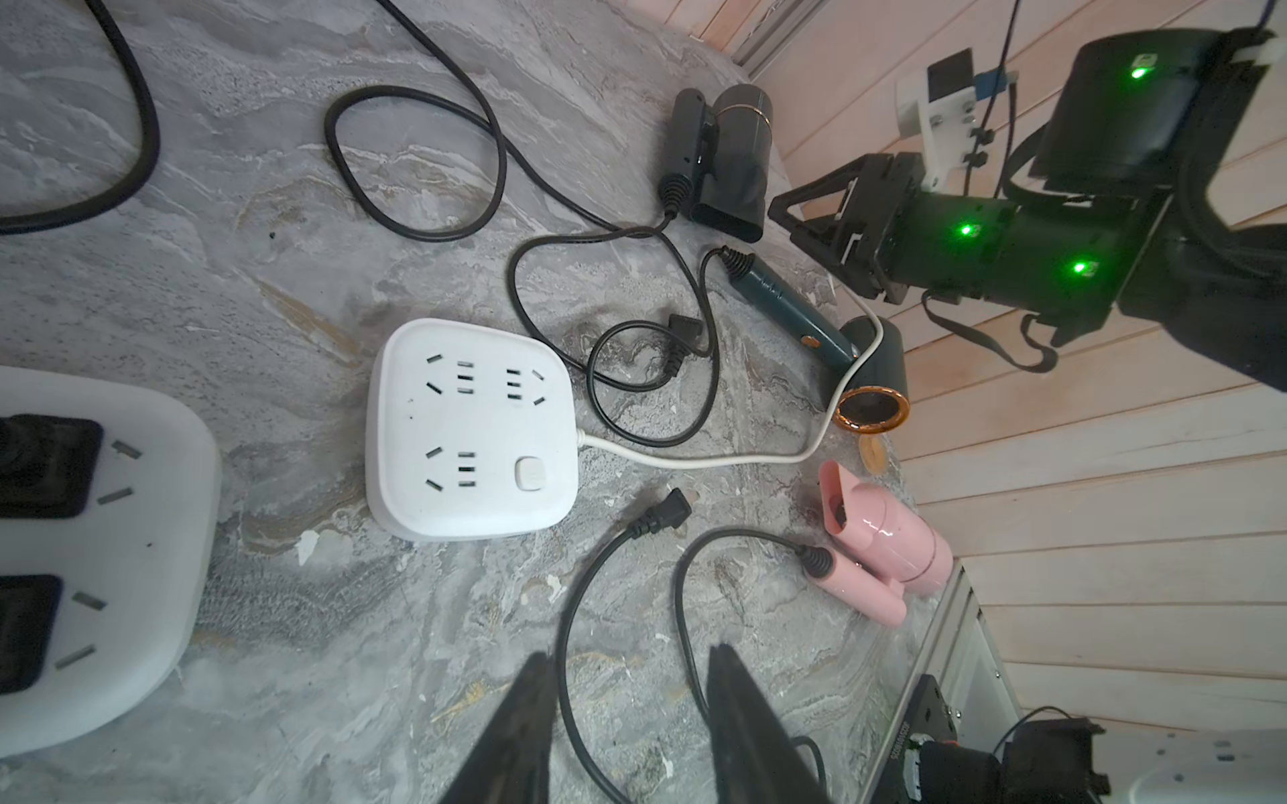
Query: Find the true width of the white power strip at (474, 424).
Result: That'd be about 0.098 meters.
